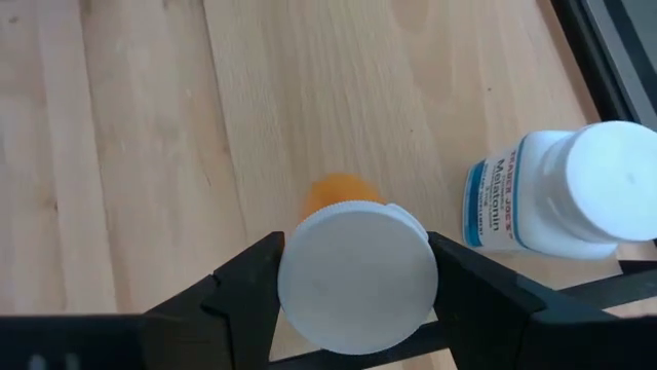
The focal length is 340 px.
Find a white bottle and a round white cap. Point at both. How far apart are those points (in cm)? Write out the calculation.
White bottle: pixel (559, 196), depth ~ 11.0 cm
Round white cap: pixel (612, 153), depth ~ 10.8 cm
Difference across the image ~ 2.1 cm
Depth difference = 11.0 - 10.8 = 0.2 cm
Straight-line distance = sqrt(difference across the image**2 + depth difference**2) = sqrt(2.1**2 + 0.2**2) = 2.1 cm
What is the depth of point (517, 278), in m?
0.072
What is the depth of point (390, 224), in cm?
8.6
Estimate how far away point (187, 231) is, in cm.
33.0
